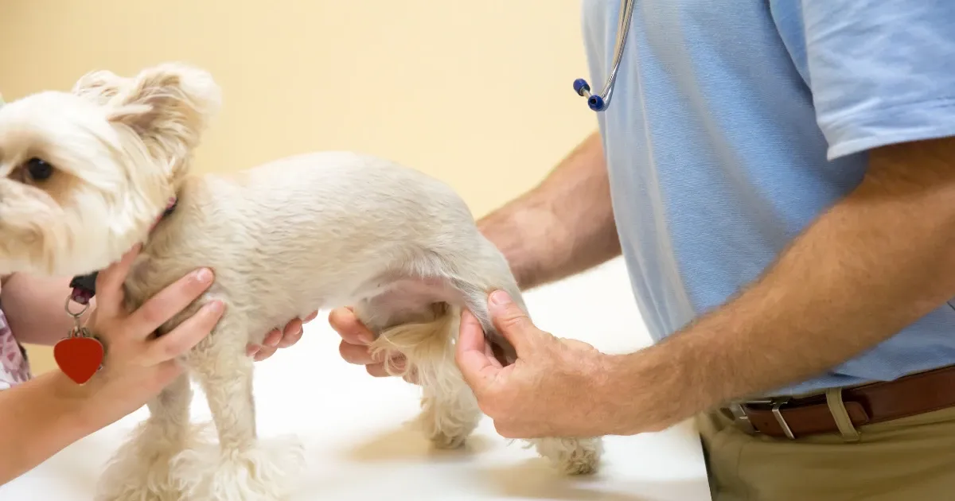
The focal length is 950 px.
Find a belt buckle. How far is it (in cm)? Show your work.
Position in the image: (773, 409)
Opposite edges: (730, 409), (785, 418)
Apparent span = sqrt((785 - 730)^2 + (418 - 409)^2) = 56 px
Real span ≈ 3.8 cm
Depth = focal length * real span / apparent span = 950 * 3.8 / 56 = 64.5 cm
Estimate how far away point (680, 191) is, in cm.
60.7
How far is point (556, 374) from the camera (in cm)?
58.1
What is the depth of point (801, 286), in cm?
51.1
